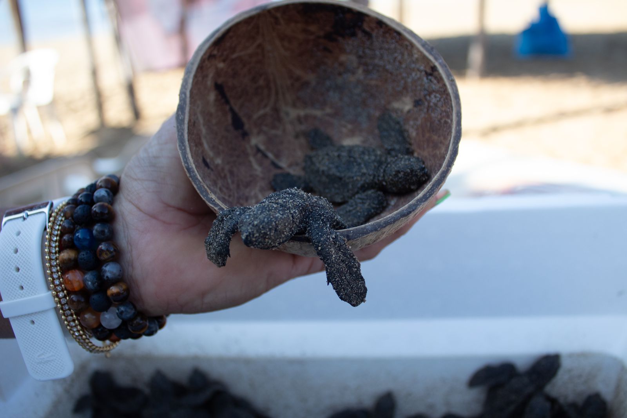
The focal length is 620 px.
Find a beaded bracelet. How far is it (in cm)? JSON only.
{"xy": [91, 271], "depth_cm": 23.9}
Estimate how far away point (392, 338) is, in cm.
31.9
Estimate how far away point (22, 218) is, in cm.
24.4
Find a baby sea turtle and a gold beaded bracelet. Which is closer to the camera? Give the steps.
Baby sea turtle: at (286, 226), depth ≈ 19.4 cm
Gold beaded bracelet: at (62, 290), depth ≈ 23.7 cm
Compare the depths: 19.4 < 23.7
Answer: baby sea turtle
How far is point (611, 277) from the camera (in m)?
0.32
